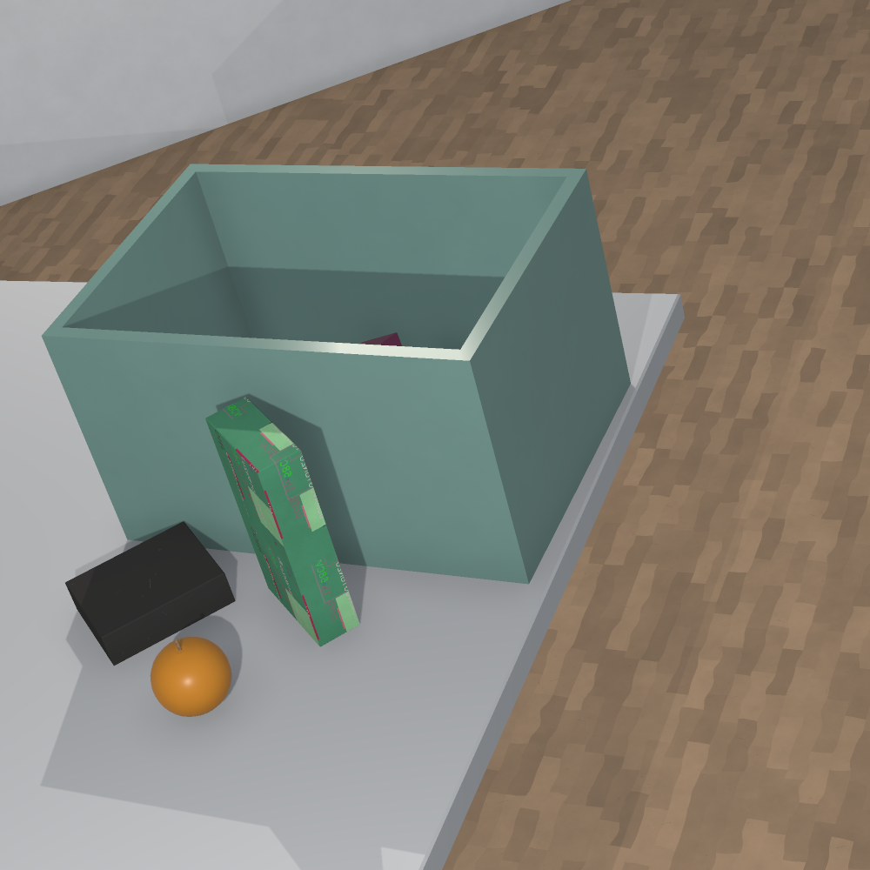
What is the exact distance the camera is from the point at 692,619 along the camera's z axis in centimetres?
257.3

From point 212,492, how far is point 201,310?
8.55 inches

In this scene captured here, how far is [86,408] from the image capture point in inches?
63.98

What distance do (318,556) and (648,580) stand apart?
1.206 metres

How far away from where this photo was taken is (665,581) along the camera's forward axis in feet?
8.666

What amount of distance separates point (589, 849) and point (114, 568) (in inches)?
35.01

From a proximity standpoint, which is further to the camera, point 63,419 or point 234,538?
point 63,419

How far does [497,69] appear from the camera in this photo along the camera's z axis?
3.933 m

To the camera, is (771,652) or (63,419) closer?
(63,419)

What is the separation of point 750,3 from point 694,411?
131.2 cm

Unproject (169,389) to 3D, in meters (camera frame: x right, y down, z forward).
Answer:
(-0.211, -0.036, 1.570)

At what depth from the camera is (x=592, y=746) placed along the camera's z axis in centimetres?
243.6

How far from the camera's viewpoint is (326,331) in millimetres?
1817

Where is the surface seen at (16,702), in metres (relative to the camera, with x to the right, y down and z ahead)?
(-0.335, 0.214, 1.581)

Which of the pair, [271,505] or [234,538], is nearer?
[271,505]

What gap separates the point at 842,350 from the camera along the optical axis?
2954 mm

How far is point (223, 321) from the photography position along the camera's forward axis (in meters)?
1.811
